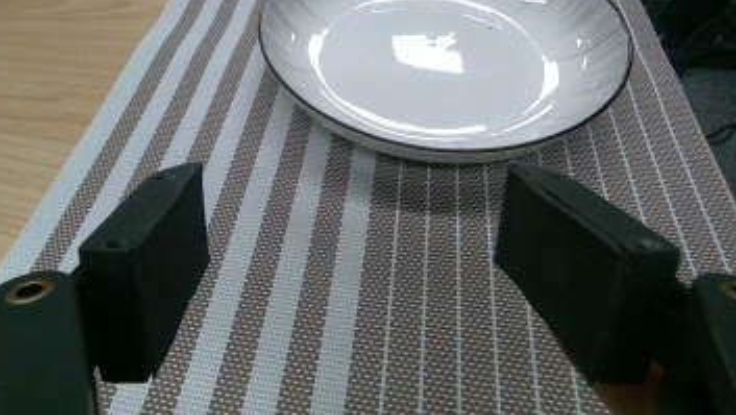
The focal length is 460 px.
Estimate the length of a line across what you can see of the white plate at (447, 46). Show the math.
Physical size ≈ 17.3 cm
Opposite edges: (263, 46), (630, 46)
Apparent size = 630 - 263 = 367 px
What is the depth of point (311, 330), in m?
0.168
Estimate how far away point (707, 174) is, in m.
0.202
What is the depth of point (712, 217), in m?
0.189
